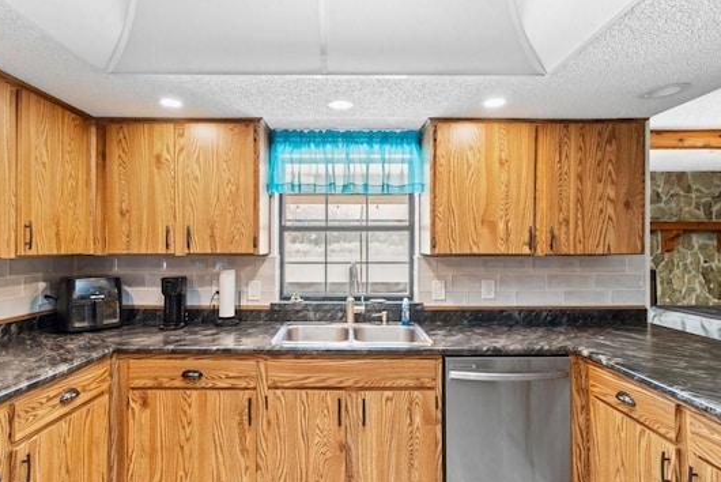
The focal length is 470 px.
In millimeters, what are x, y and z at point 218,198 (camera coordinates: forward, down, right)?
(2655, -241, -805)

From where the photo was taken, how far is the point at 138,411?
220cm

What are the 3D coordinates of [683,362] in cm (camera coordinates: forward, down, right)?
(190, 49, 129)

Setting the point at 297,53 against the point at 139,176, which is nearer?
the point at 297,53

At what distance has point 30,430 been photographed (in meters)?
1.61

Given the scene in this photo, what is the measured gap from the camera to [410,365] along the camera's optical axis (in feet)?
7.37

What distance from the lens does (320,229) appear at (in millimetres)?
3136

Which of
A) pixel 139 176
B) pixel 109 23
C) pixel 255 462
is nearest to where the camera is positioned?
pixel 109 23

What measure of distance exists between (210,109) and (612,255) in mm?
2447

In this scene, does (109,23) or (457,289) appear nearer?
(109,23)

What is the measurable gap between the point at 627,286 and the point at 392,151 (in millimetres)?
1666

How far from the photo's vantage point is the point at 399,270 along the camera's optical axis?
3.19 m

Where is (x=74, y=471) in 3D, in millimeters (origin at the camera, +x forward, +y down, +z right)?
(1866, 940, -1167)

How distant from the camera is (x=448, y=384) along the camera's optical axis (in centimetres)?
224

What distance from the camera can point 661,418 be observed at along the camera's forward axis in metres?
1.65

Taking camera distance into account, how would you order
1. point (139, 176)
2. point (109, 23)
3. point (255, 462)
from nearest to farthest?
point (109, 23) < point (255, 462) < point (139, 176)

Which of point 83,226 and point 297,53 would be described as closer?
point 297,53

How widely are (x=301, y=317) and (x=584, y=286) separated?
1755mm

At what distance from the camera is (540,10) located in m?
1.81

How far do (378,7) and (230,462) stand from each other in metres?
2.11

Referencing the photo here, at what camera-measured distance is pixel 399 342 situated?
2.52m

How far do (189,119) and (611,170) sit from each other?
2378 millimetres

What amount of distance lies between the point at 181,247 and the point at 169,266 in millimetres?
332
